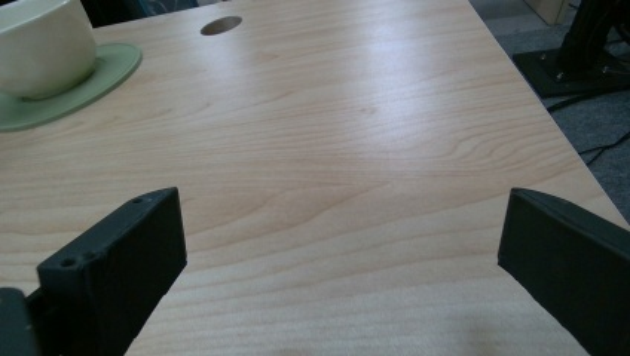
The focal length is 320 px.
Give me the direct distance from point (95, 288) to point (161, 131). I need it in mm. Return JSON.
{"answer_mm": 200}

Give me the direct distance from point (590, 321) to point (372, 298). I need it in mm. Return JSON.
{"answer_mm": 69}

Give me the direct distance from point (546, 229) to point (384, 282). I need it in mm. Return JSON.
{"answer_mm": 65}

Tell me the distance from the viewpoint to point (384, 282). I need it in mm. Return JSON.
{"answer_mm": 128}

